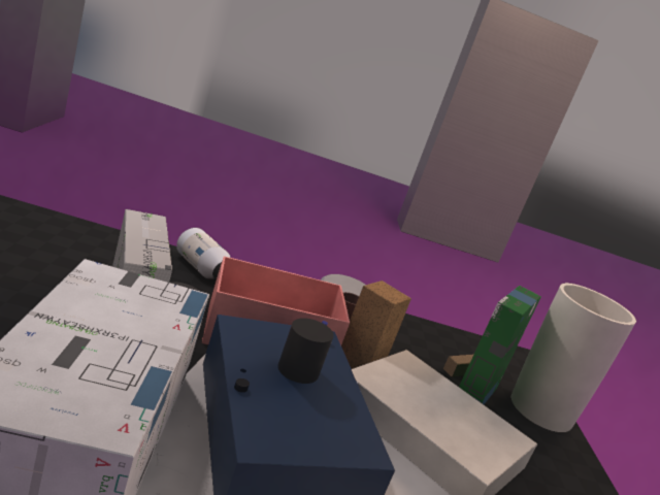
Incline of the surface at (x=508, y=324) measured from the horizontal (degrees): 90
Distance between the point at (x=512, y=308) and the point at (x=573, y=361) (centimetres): 11.8
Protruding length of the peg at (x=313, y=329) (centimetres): 4.7
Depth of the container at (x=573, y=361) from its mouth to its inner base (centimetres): 16.5
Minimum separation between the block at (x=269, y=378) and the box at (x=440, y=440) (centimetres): 1.1
